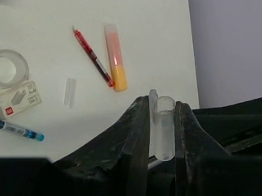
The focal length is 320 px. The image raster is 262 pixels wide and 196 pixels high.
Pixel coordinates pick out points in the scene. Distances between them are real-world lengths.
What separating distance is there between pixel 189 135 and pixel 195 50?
0.77 metres

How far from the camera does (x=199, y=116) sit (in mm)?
181

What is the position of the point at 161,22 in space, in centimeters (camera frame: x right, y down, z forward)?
(6.8, -16.7, 69.0)

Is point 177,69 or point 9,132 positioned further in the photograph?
point 177,69

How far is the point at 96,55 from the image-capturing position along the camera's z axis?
0.53 m

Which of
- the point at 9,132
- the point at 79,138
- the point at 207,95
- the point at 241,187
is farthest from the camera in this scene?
the point at 207,95

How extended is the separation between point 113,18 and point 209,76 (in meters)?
0.35

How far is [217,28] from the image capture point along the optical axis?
2.591ft

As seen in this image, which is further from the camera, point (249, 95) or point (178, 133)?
point (249, 95)

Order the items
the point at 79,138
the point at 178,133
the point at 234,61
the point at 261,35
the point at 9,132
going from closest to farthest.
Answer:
1. the point at 178,133
2. the point at 9,132
3. the point at 79,138
4. the point at 261,35
5. the point at 234,61

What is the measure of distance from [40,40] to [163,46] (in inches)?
11.99

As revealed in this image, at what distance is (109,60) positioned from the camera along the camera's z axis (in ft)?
1.83

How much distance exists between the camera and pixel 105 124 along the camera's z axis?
0.55m

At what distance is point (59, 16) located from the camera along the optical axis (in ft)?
1.60

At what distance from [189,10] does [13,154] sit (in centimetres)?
58.9

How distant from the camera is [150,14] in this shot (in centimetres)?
65.9

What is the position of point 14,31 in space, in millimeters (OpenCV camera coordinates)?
(-150, -88, 433)

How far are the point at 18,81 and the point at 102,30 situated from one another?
0.19m

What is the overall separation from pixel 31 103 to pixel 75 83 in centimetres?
8.9

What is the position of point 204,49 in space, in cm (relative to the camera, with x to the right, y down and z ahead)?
(19.5, -13.0, 82.0)

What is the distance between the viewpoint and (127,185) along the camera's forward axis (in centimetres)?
8.4

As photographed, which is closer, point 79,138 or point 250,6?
point 79,138

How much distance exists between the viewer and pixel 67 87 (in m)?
0.49
